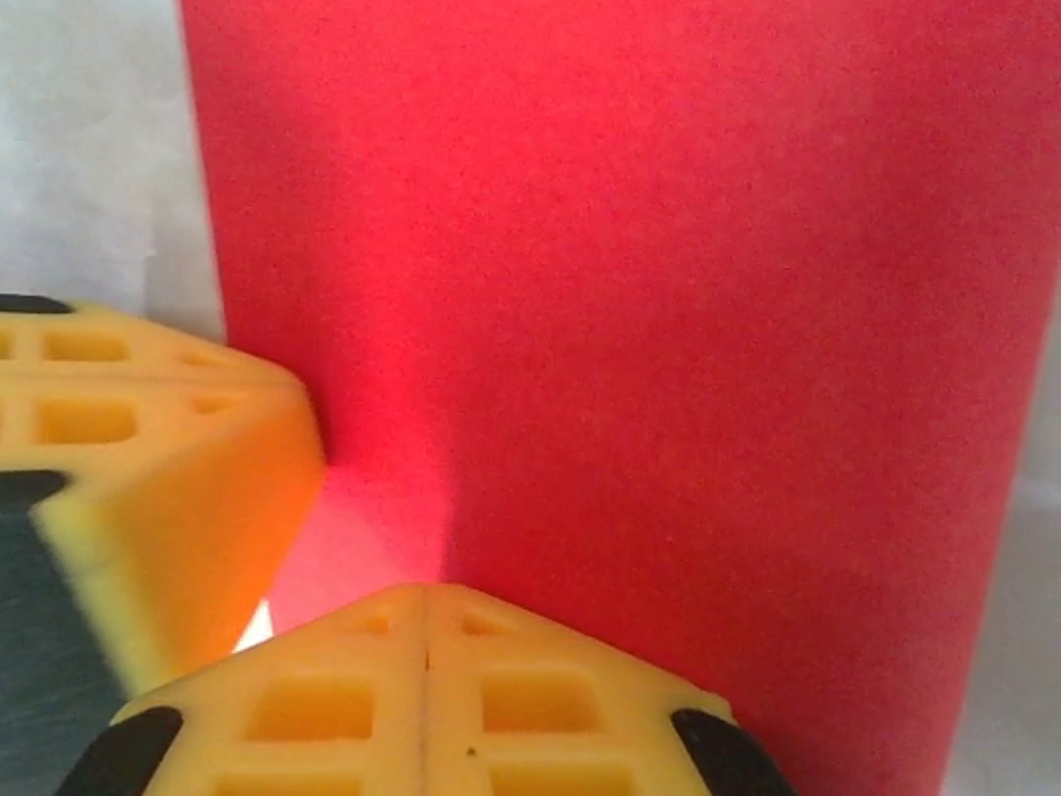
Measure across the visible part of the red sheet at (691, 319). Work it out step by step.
Actual span: about 8.8 cm
Edge pixels: (229, 319), (1044, 319)
Apparent span = 1044 - 229 = 815 px
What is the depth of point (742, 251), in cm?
6.7
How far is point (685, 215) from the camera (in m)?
0.07
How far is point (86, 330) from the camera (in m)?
0.10
